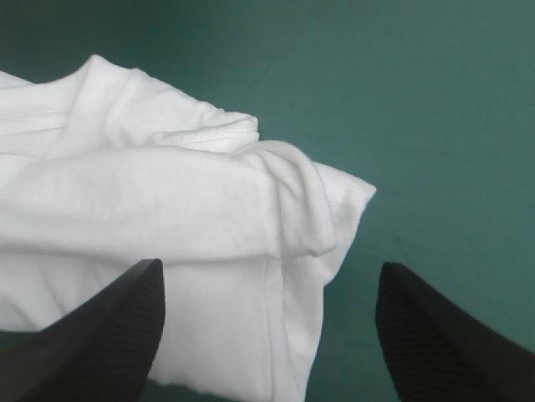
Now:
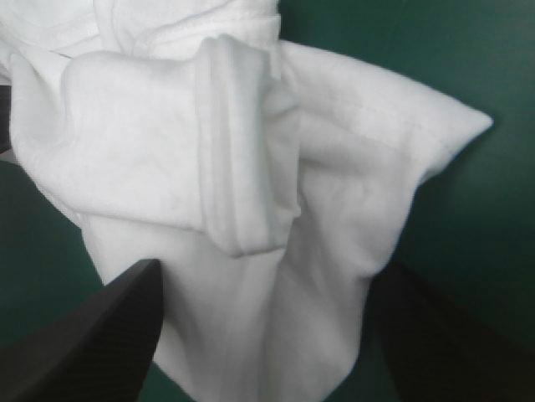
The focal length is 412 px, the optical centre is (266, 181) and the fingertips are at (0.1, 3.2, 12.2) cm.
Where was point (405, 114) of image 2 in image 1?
[344, 186]
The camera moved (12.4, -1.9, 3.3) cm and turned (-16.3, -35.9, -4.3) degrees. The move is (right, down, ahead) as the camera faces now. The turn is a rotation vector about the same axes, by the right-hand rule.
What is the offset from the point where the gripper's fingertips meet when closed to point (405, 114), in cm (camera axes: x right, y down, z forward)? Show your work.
Match in image 1: (344, 186)
Lens distortion: small
Without the rotation = (344, 186) rotated by (16.3, 35.9, 4.3) degrees = (723, 59)
Disparity in x = 723 - 405 = 318 px
Pixels from centre = 723 - 266 = 457 px
Depth = (focal length * move right - pixels from centre * move ahead) / disparity = (412 * 12.4 - 457 * 3.3) / 318 = (5108.8 - 1508.1) / 318 = 3600.7 / 318 = 11.3 cm
Right of the camera = (x - centre x) * depth / focal length = (405 - 266) * 11.3 / 412 = 3.8 cm
Down from the camera = (y - centre y) * depth / focal length = (114 - 181) * 11.3 / 412 = -1.8 cm
Offset = (right, down, depth) - fingertips = (3.8, -1.8, 11.3) - (0.1, 3.2, 12.2) = (3.7, -5.0, -0.9) cm
Between the fingers? no
